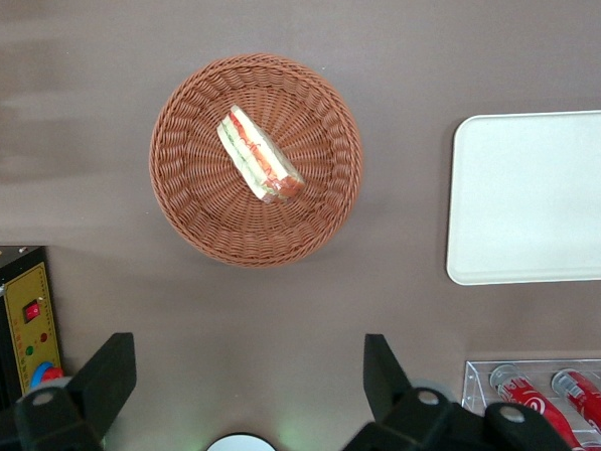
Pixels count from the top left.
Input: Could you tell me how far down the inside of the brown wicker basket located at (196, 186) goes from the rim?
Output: 46 mm
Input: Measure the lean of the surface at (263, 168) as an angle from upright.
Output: 52 degrees
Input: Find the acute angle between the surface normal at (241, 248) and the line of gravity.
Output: 52 degrees
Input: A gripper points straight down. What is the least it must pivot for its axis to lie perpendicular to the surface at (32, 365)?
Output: 88 degrees
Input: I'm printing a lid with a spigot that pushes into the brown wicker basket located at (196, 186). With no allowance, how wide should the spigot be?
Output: 272 mm
